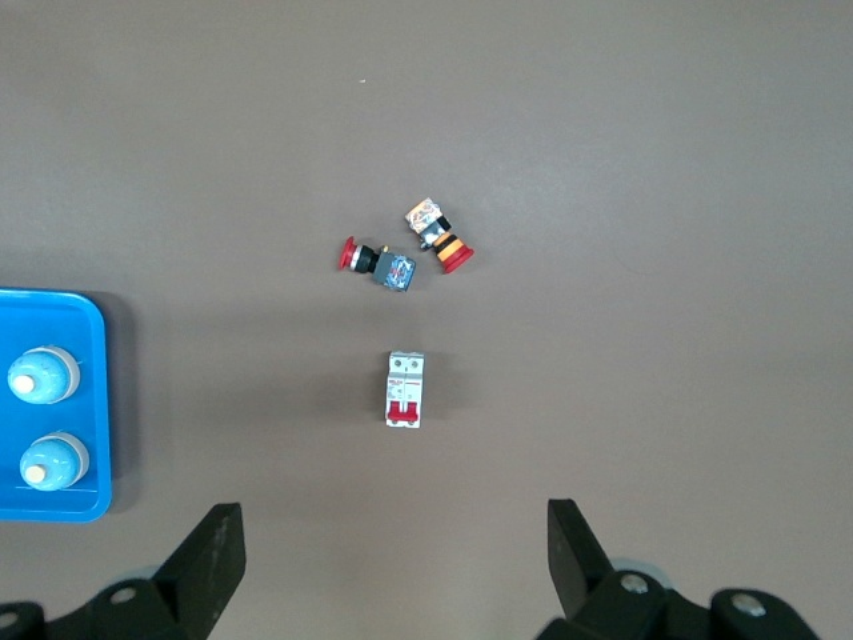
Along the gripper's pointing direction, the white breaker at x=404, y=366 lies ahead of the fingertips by 0.377 metres.
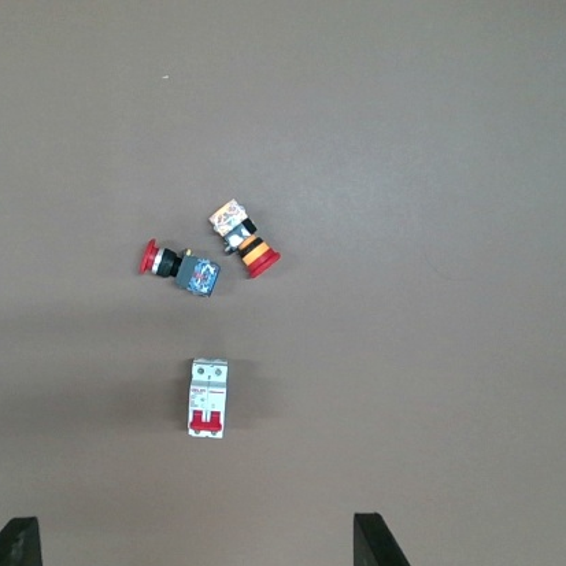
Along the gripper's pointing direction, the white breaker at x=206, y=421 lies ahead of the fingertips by 0.350 metres.
